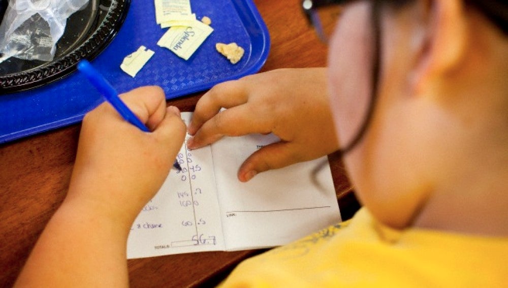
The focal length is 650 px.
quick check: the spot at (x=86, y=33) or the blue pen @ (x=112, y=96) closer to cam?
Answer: The blue pen @ (x=112, y=96).
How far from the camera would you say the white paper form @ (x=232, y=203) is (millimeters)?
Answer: About 642 mm.
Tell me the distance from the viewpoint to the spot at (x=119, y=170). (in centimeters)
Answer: About 58.6 cm.
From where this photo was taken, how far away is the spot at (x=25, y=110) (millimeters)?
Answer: About 674 mm.
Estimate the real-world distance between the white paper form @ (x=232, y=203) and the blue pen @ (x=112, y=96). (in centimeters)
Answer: About 16.4 cm.
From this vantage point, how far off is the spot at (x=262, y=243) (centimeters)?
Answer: About 62.9 cm.
